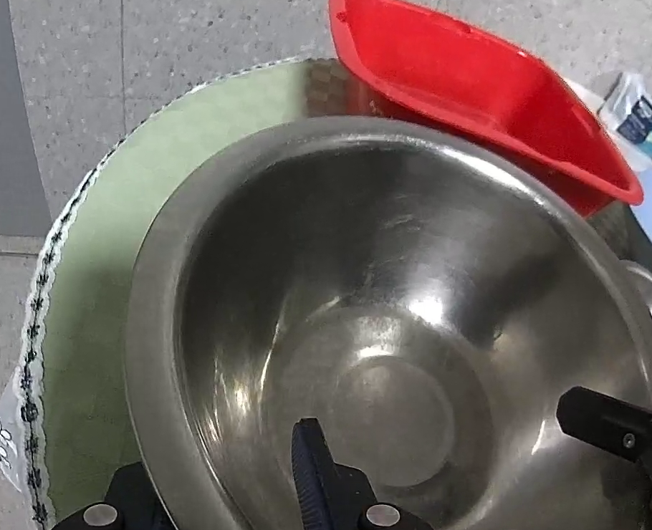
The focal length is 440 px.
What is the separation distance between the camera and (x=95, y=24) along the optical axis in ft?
2.609

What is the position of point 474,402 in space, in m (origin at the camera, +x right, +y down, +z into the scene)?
(0.079, 0.068, 0.213)

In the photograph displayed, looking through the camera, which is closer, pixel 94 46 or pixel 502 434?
pixel 502 434

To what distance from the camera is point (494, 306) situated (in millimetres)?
226

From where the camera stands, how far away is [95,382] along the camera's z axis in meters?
0.180

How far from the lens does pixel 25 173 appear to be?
1.115 metres

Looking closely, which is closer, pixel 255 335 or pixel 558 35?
pixel 255 335

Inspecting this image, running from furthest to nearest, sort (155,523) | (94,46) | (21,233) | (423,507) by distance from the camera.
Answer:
(21,233), (94,46), (423,507), (155,523)

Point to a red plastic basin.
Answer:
(473, 104)

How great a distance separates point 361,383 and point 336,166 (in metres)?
0.099

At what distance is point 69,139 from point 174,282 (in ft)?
3.815

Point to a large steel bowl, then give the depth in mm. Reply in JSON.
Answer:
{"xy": [394, 334], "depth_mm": 222}

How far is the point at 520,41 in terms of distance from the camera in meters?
0.935

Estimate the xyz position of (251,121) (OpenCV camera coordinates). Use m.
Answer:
(-0.054, -0.112, 0.331)

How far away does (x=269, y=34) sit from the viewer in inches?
35.16

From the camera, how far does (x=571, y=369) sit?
0.658 feet

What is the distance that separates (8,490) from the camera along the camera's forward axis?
812 millimetres

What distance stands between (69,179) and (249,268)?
122.0cm

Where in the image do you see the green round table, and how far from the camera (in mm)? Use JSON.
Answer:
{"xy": [93, 276], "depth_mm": 214}

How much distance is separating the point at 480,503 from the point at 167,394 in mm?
165
